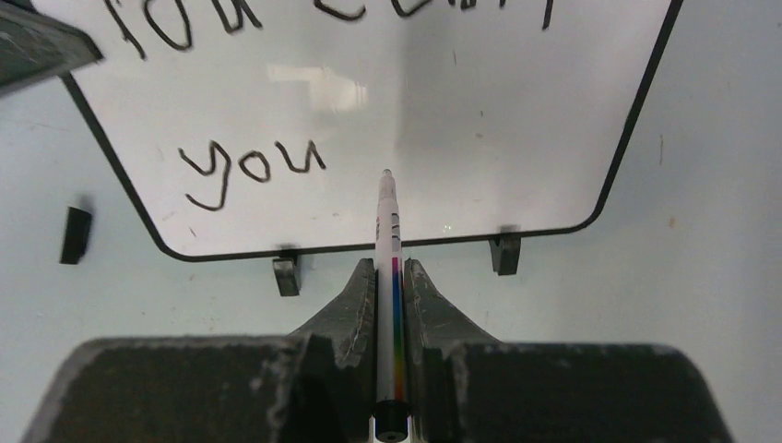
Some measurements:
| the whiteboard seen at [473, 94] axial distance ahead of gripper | 4.0 inches |
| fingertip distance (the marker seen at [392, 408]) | 2.6 inches |
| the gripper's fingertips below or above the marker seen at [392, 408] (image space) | above |
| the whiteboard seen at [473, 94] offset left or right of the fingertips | right by 1.6 inches |
